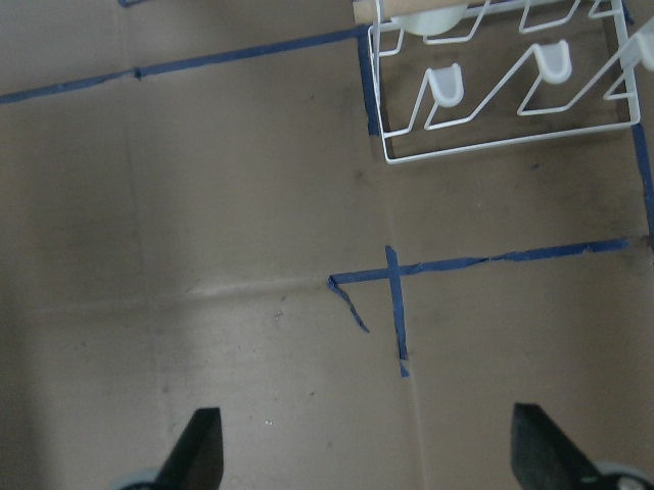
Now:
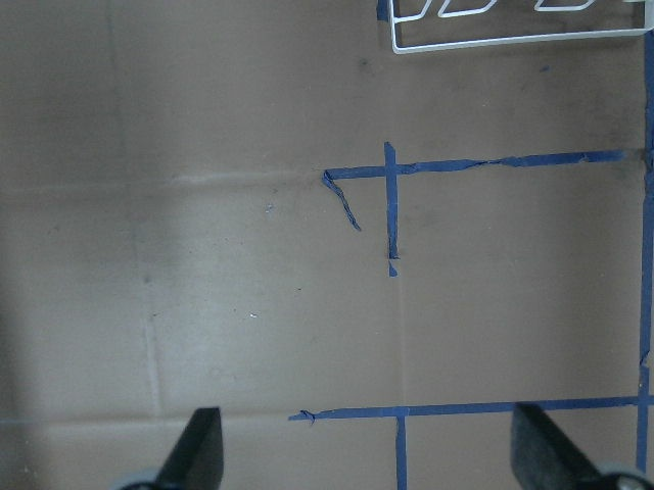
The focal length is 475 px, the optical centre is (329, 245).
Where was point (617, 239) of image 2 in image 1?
[633, 328]
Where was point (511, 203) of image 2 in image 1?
[517, 298]
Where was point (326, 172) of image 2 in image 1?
[331, 277]
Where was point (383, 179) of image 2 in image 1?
[387, 280]
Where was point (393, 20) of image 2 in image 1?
[383, 136]
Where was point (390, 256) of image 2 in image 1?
[401, 357]
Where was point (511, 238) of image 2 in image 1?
[522, 333]
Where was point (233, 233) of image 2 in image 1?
[246, 341]
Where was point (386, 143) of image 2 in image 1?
[387, 246]
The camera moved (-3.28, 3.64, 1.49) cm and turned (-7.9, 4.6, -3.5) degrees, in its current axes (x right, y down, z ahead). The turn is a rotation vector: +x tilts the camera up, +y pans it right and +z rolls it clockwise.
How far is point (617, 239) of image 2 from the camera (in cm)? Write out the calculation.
Match in image 1: (633, 328)
Lens distortion: small
With the camera's turn undone = (633, 328) rotated by (7.9, -4.6, 3.5) degrees = (574, 276)
Shift in x = 574 − 617 = -43 px
Pixels from centre = 574 − 329 = 245 px
Depth = (focal length × move right − pixels from centre × move ahead) / shift = (475 × (-3.28) − 245 × 1.49) / (-43) = (-1558 − 365.05) / (-43) = -1923.05 / (-43) = 44.7 cm
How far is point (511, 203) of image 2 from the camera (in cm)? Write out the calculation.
Match in image 1: (517, 298)
Lens distortion: small
With the camera's turn undone = (517, 298) rotated by (7.9, -4.6, 3.5) degrees = (472, 242)
Shift in x = 472 − 511 = -39 px
Pixels from centre = 472 − 329 = 143 px
Depth = (focal length × move right − pixels from centre × move ahead) / shift = (475 × (-3.28) − 143 × 1.49) / (-39) = (-1558 − 213.07) / (-39) = -1771.07 / (-39) = 45.4 cm
